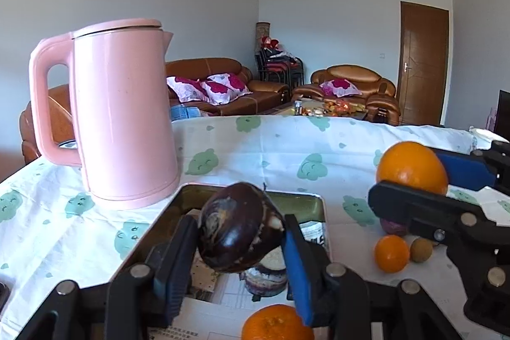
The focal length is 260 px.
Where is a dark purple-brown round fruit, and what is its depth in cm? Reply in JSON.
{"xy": [239, 227], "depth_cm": 10.2}
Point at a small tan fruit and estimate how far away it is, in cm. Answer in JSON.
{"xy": [422, 250], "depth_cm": 19.7}
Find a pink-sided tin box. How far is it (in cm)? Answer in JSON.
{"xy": [313, 206], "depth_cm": 25.0}
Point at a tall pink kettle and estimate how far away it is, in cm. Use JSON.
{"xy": [124, 113], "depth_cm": 27.5}
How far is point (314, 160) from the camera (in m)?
0.413
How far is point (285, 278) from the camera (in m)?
0.181
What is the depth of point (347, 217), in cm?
28.5
